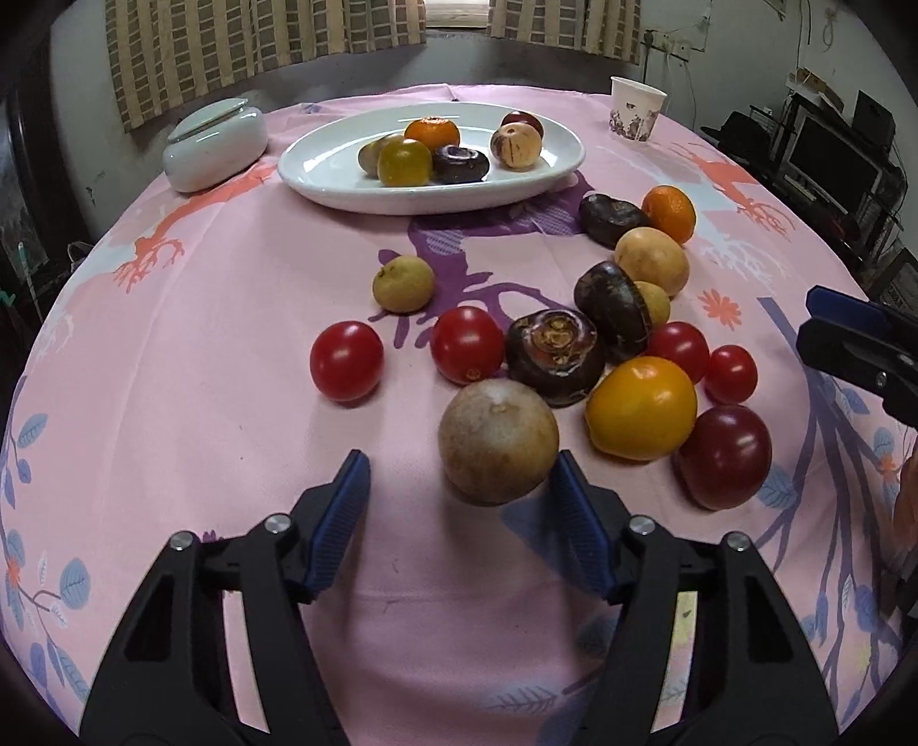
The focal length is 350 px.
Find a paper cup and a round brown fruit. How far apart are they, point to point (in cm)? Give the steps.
Paper cup: at (636, 102), depth ≈ 28.6 cm
Round brown fruit: at (498, 434), depth ≈ 10.0 cm
Offset in the image plane ≈ 37.7 cm
Depth offset = 28.6 − 10.0 = 18.6 cm
Straight-line distance = √(offset in the image plane² + depth offset²) = √(37.7² + 18.6²) = 42.0 cm
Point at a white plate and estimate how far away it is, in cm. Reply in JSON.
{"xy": [320, 167], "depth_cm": 26.0}
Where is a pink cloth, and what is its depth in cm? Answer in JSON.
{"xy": [167, 407], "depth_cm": 13.0}
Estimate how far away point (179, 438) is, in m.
0.122
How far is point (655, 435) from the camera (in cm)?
10.1
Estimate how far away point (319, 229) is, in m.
0.207
